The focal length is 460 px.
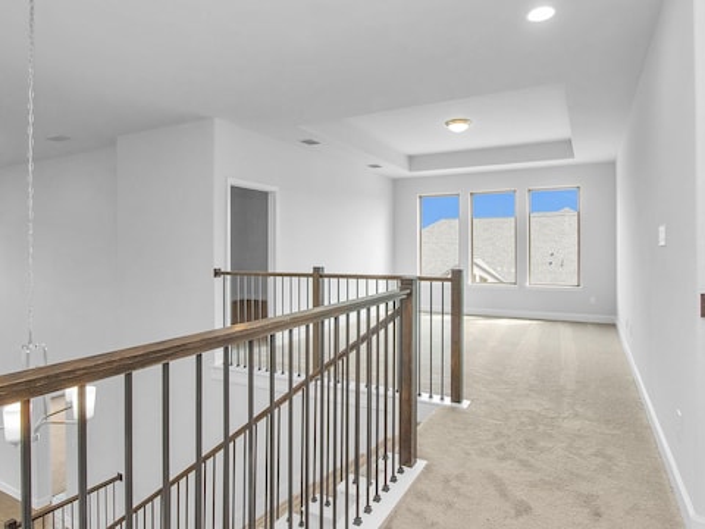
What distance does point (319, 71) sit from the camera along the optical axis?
3723 millimetres

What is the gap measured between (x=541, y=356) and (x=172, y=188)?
4.56 meters

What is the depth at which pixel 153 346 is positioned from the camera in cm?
102

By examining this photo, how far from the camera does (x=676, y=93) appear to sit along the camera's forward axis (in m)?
2.19

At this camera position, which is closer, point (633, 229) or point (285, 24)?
point (285, 24)

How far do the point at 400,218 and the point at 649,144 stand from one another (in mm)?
5960

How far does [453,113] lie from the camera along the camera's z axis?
563 centimetres

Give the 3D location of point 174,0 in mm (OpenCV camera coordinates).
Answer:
(-1029, -1524, 2709)

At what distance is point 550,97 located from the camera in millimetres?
4969

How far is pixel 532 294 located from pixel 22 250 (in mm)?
8414

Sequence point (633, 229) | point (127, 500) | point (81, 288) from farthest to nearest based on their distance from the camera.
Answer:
point (81, 288)
point (633, 229)
point (127, 500)

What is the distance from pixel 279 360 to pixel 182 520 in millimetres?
2467

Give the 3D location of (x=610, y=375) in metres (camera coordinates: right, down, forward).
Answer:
(2.46, 1.06, 4.36)

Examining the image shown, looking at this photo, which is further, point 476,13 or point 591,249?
point 591,249

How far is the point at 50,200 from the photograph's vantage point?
7.13 metres

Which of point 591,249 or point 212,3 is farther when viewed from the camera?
point 591,249

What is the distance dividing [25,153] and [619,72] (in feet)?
24.7

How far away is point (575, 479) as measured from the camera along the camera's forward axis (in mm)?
2449

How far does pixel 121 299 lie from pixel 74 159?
7.39 feet

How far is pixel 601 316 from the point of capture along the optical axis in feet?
23.8

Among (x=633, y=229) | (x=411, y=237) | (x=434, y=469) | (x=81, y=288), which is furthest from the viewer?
(x=411, y=237)

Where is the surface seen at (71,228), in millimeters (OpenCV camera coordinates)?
(-4105, -526, 6890)

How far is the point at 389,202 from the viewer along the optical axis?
884 cm
